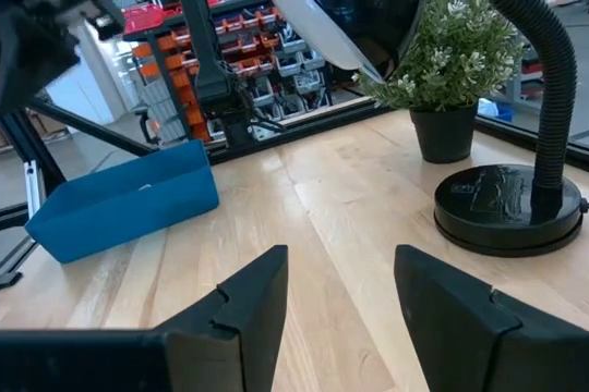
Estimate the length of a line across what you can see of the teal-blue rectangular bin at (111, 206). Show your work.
Actual size ≈ 24.0 cm
Edges: (30, 235), (211, 171)
Size in the image = √((211 - 30)² + (235 - 171)²) = 192 px
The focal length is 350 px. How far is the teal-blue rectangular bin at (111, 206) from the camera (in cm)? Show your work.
Depth = focal length × actual size / size in the image = 350 × 24.0 / 192 = 43.8 cm
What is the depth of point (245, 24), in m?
2.097
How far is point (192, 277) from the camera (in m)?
0.385
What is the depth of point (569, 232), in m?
0.295
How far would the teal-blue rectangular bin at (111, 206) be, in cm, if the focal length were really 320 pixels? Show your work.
Depth = focal length × actual size / size in the image = 320 × 24.0 / 192 = 40.0 cm
